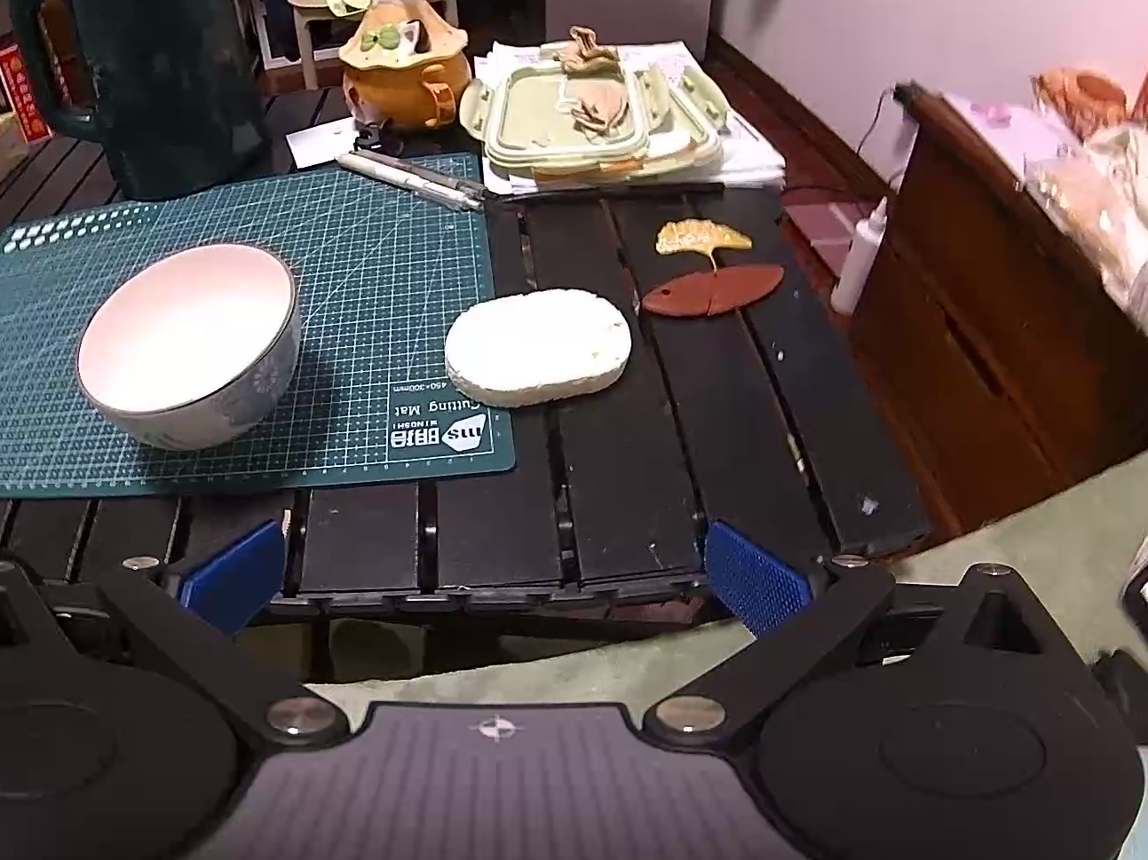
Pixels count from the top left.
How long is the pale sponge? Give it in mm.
95 mm
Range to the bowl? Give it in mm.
298 mm
